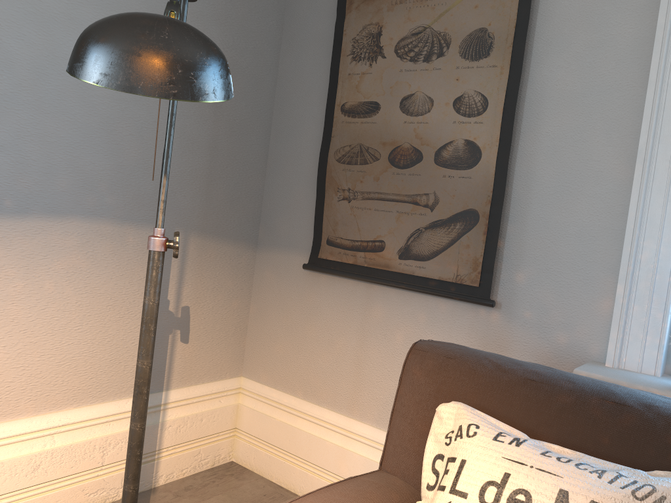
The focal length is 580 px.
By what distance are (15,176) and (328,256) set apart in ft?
3.54

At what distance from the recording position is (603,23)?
1.68 meters

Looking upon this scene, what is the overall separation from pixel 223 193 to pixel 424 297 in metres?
0.90

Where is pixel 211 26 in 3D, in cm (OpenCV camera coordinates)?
(-46, -82, 217)

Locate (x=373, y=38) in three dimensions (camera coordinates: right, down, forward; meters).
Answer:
(0.14, -0.76, 2.12)

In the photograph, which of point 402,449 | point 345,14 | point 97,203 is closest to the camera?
point 402,449

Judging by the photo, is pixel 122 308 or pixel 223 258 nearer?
pixel 122 308

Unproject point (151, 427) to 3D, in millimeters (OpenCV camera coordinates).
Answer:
(-676, 661, 2136)

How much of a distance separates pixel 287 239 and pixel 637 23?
1426 mm

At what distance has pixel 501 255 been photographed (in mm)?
1844

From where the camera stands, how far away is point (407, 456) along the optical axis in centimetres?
130

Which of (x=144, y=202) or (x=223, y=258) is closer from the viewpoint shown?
(x=144, y=202)

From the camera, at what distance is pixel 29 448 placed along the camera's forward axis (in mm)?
1800

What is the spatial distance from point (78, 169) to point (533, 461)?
155 centimetres

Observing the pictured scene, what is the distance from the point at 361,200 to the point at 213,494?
4.06 ft

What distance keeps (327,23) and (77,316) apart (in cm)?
144

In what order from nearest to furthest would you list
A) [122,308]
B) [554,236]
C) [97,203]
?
[554,236]
[97,203]
[122,308]

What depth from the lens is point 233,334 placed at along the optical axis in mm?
2461

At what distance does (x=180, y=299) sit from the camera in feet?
7.27

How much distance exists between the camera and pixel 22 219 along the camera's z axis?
5.64 ft

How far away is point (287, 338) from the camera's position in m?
2.38

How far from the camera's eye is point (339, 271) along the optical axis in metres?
2.18

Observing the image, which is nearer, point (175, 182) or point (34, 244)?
point (34, 244)
